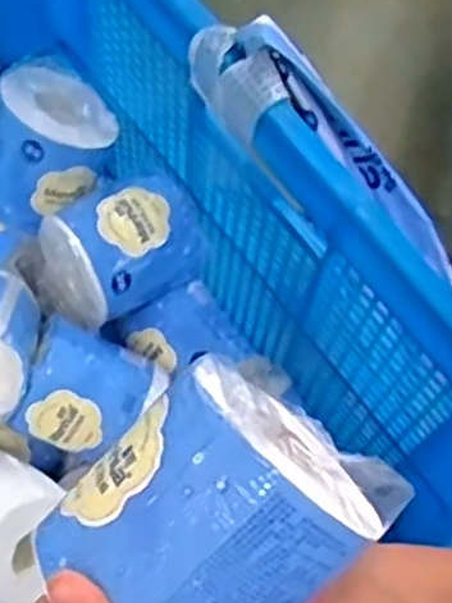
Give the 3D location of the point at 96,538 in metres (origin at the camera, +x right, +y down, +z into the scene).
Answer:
(-0.050, 0.091, 0.339)

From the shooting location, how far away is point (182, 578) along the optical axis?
12.82 inches

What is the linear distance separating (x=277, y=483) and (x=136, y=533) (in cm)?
5.8

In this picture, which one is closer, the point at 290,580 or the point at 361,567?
the point at 290,580

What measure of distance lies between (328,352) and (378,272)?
0.165 meters

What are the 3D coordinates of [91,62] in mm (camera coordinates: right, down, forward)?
(-116, -205, 793)

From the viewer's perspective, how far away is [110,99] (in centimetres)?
79.8

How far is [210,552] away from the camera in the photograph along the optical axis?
32.3cm

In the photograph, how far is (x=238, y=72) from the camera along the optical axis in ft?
1.892

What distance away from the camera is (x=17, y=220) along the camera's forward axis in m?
0.808

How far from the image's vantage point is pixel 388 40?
6.711 feet

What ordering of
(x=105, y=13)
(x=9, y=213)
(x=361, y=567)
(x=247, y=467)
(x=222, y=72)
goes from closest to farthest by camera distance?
(x=247, y=467)
(x=361, y=567)
(x=222, y=72)
(x=105, y=13)
(x=9, y=213)

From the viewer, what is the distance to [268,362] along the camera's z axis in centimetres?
78.7

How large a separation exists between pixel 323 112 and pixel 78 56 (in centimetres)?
28.8

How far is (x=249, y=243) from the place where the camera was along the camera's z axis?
72.0 centimetres

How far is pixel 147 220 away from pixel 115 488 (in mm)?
444

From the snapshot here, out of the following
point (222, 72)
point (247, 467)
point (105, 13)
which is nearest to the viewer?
point (247, 467)

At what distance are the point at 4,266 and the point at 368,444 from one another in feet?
1.187

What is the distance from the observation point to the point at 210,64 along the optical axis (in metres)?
0.588

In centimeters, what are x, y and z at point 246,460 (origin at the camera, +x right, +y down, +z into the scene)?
(0.7, 5.7, 31.9)

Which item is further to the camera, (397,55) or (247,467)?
(397,55)

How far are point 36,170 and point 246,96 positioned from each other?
0.260m
